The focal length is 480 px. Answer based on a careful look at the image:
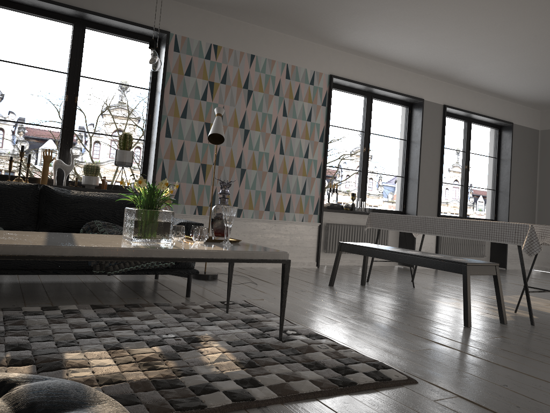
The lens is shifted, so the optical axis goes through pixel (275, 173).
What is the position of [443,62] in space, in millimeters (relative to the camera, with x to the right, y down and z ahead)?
(2398, -1586, 6745)

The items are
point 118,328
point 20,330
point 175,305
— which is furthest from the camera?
point 175,305

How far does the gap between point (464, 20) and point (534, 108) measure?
180 inches

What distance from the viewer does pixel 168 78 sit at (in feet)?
17.6

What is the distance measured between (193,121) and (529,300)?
3.79 metres

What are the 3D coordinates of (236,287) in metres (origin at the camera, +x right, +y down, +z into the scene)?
(-0.35, 1.04, 4.34)

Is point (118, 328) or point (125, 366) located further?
point (118, 328)

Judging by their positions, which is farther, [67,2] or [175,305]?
[67,2]

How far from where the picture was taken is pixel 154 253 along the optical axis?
7.45 feet

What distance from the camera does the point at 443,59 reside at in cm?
664

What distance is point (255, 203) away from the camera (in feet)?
19.4

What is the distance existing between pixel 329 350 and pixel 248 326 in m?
0.61

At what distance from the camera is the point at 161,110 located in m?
5.28

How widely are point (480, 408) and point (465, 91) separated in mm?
6870

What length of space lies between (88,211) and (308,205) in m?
3.15

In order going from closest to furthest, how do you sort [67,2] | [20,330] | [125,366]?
1. [125,366]
2. [20,330]
3. [67,2]

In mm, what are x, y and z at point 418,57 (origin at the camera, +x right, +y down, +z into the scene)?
(1998, -1627, 6634)

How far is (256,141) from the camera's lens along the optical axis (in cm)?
592

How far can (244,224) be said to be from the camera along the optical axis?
5.80 metres

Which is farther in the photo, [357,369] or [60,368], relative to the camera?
[357,369]

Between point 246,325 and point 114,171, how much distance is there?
3414 cm

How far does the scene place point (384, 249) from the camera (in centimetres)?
430

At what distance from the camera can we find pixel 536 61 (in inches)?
252
